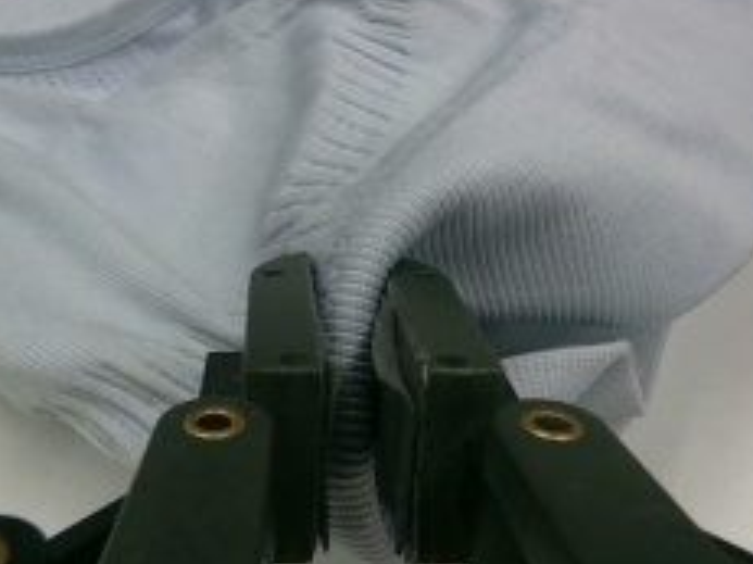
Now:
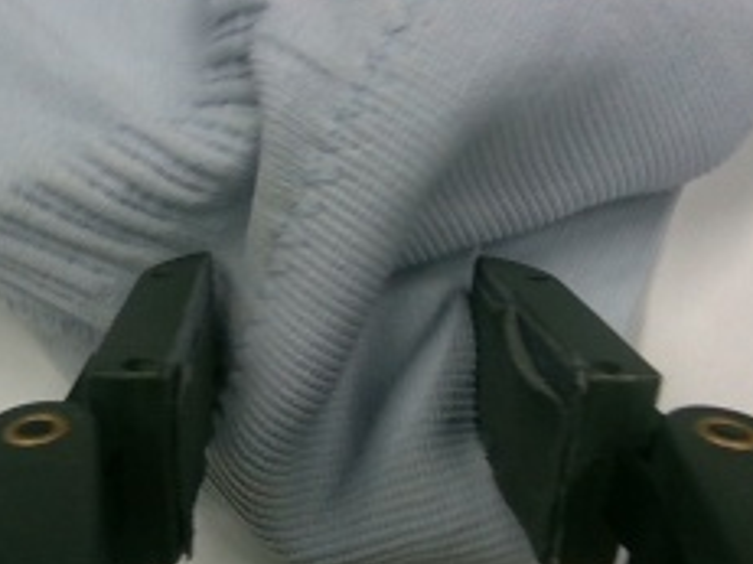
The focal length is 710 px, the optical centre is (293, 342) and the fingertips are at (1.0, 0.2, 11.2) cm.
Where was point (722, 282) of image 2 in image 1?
[686, 449]
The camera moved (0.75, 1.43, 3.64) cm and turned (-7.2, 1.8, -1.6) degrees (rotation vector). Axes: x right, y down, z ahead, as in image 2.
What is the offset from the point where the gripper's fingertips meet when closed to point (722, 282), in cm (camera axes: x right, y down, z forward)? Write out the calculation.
In image 1: (686, 449)
Lens distortion: small
Without the rotation = (686, 449) rotated by (7.2, -1.8, 1.6) degrees = (651, 368)
Parallax in y = 368 − 282 = 86 px
Pixels from centre = 368 − 342 = 26 px
Depth = (focal length × move down − pixels from centre × move ahead) / parallax = (710 × 1.43 − 26 × 3.64) / 86 = (1015.3 − 94.64) / 86 = 920.66 / 86 = 10.7 cm
Right of the camera = (x − centre x) × depth / focal length = (722 − 293) × 10.7 / 710 = 6.5 cm
Down from the camera = (y − centre y) × depth / focal length = (282 − 342) × 10.7 / 710 = -0.9 cm
From the fingertips = (right, down, depth) − fingertips = (6.5, -0.9, 10.7) − (1.0, 0.2, 11.2) = (5.5, -1.1, -0.5) cm
Would closing now pinch that exact spot? no
